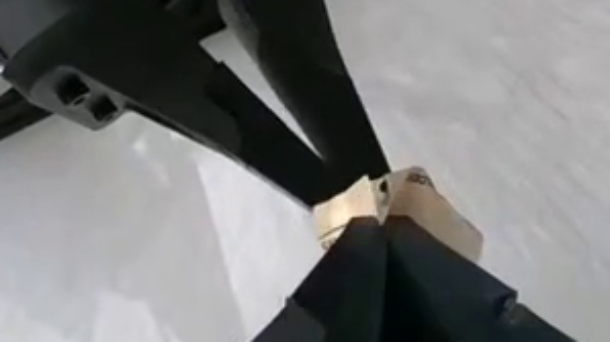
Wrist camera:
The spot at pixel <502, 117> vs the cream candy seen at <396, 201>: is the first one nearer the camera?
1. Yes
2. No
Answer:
2. No
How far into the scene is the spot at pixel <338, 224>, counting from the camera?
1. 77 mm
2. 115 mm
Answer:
2. 115 mm
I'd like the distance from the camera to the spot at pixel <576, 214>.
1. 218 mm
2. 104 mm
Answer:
1. 218 mm
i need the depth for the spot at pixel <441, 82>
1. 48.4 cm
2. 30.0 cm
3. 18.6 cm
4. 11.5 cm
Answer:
2. 30.0 cm
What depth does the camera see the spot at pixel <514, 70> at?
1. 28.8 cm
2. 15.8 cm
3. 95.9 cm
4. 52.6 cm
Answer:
1. 28.8 cm
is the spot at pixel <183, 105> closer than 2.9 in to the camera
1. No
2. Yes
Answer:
1. No
